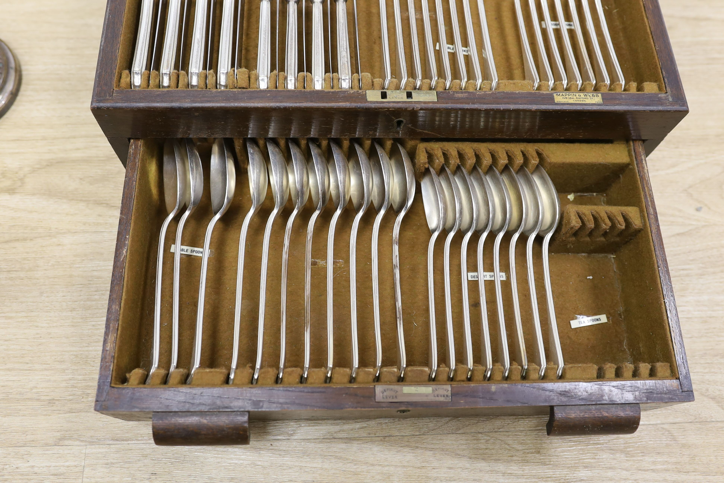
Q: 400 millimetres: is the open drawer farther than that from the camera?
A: Yep.
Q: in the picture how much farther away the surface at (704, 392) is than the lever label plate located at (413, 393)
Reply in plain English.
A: Compared with the lever label plate located at (413, 393), the surface at (704, 392) is farther from the lens by 137 millimetres.
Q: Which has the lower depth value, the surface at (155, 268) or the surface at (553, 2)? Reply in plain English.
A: Between the surface at (553, 2) and the surface at (155, 268), the nearer to the camera turns out to be the surface at (155, 268).
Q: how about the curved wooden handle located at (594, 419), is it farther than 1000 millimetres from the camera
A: Nope.
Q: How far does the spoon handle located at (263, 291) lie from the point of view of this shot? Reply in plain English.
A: Measured from the camera, the spoon handle located at (263, 291) is 614 millimetres away.
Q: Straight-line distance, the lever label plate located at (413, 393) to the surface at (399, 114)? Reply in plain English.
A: Going straight from the lever label plate located at (413, 393) to the surface at (399, 114) covers 234 millimetres.
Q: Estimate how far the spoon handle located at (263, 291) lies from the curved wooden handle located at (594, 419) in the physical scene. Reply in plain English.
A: In the real scene, the curved wooden handle located at (594, 419) and the spoon handle located at (263, 291) are separated by 285 millimetres, point to point.
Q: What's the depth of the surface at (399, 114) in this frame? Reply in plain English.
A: Seen from the camera, the surface at (399, 114) lies at a depth of 625 millimetres.
